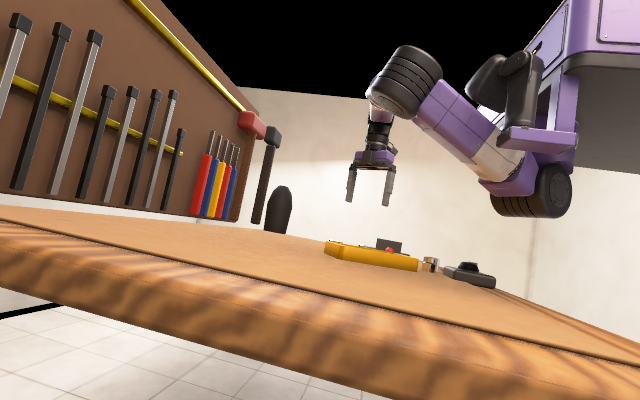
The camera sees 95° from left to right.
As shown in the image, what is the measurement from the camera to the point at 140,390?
4.360 ft

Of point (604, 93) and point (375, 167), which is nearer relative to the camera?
point (604, 93)

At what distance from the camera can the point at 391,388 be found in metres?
0.226

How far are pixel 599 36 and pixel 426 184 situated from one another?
9.435 feet

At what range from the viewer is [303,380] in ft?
5.519

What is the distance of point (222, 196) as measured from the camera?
2071 millimetres

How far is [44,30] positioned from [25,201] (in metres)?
1.416

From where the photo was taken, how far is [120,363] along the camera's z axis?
151.0 centimetres

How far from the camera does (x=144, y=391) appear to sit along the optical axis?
1.327 meters

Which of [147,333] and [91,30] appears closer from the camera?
[91,30]

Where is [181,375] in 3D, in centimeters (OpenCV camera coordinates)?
(-70.3, 89.1, 150.5)

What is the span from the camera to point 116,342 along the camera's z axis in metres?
1.713

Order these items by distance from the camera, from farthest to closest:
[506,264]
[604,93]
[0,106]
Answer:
[506,264] > [0,106] > [604,93]

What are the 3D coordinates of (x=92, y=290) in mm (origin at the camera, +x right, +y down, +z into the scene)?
(-215, 85, 280)

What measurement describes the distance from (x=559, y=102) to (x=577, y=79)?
0.155 ft

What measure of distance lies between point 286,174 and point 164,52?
7.070 feet

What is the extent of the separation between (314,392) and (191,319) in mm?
1611

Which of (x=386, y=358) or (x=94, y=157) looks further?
(x=94, y=157)

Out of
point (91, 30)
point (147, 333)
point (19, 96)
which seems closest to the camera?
point (19, 96)

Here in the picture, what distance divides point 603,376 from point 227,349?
0.298 m

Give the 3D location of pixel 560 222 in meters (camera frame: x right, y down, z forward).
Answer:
(2.115, 0.198, 2.608)

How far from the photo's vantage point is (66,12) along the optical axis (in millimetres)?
994

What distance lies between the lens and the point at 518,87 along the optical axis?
0.496 meters
